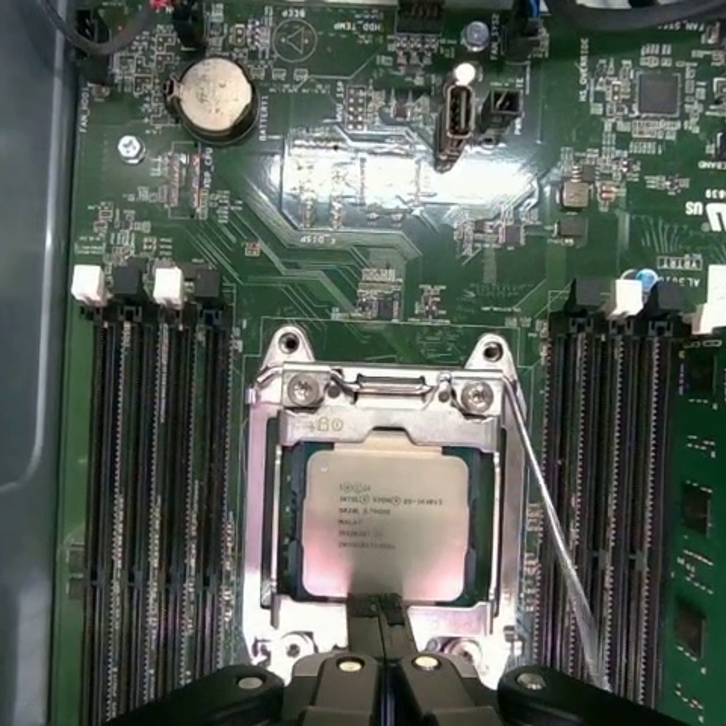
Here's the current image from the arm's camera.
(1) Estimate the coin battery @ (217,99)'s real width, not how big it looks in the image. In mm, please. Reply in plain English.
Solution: The real width of the coin battery @ (217,99) is roughly 23 mm.
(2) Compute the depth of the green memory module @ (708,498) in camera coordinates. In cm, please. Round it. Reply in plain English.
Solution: Measured from the camera, the green memory module @ (708,498) is 14 cm away.
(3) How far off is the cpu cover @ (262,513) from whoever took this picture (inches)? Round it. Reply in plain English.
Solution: From the lens, the cpu cover @ (262,513) is about 6 in away.
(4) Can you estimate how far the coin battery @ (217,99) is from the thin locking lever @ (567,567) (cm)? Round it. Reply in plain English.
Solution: The thin locking lever @ (567,567) and the coin battery @ (217,99) are 16 cm apart.
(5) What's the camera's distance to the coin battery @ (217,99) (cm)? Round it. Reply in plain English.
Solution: The coin battery @ (217,99) lies at roughly 16 cm from the camera.
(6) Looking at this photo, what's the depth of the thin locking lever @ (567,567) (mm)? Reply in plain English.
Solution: The range from the camera to the thin locking lever @ (567,567) is 162 mm.
